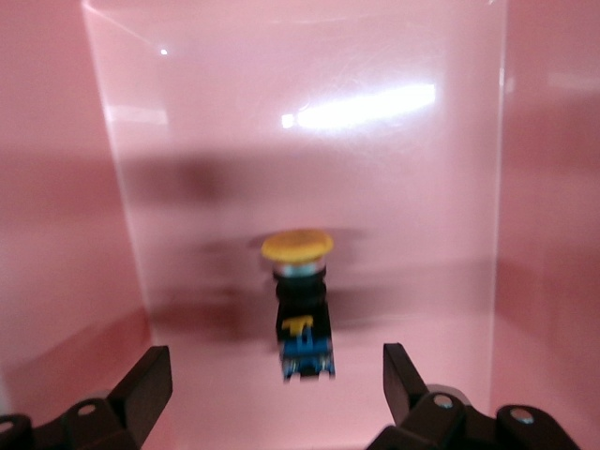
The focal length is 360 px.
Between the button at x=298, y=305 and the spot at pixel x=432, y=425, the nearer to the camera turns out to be the spot at pixel x=432, y=425.
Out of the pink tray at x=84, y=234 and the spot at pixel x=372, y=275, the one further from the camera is the spot at pixel x=372, y=275.
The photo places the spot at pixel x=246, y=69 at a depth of 18.3 centimetres.
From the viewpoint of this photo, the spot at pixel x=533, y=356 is 18.6 centimetres away.
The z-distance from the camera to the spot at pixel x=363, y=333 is 21.8 centimetres.
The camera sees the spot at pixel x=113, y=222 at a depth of 19.4 centimetres.
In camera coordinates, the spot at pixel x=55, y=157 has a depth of 16.2 centimetres.
